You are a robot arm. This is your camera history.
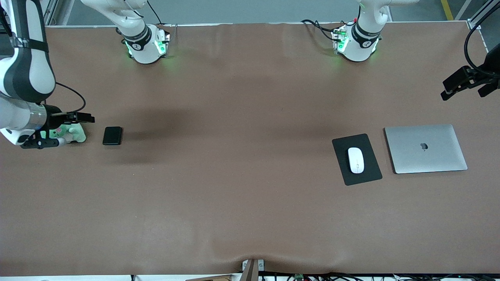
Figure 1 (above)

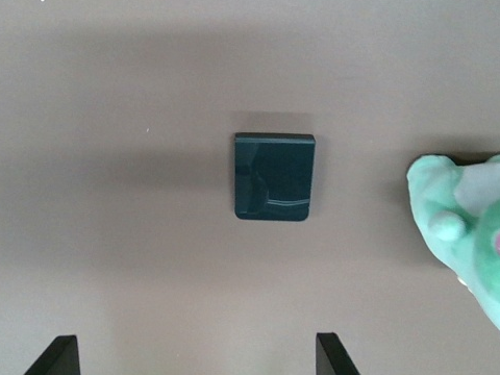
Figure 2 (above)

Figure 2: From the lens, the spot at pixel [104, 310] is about 0.474 metres away.
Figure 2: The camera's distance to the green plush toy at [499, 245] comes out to 0.249 metres.
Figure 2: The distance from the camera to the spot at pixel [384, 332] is 0.465 metres.
